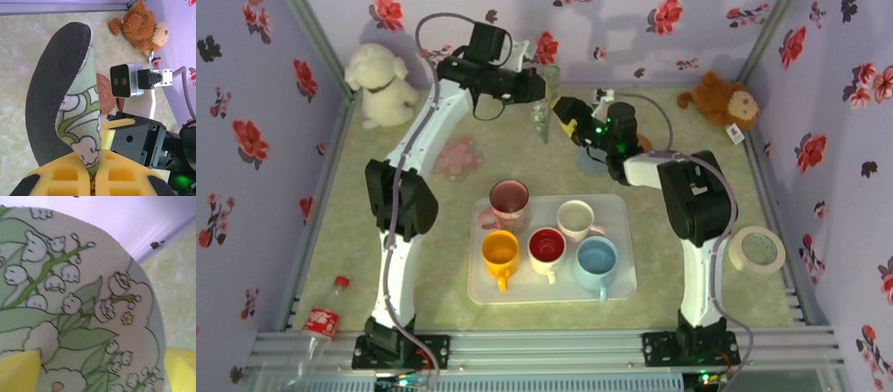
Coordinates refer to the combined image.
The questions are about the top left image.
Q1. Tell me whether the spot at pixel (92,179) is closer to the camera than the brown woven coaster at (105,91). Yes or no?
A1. yes

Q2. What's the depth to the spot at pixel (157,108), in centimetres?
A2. 57.5 cm

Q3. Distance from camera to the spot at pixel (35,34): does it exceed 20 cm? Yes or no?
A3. yes

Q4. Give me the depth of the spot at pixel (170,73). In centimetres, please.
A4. 19.5 cm

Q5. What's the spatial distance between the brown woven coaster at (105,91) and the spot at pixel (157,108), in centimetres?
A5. 24.5 cm

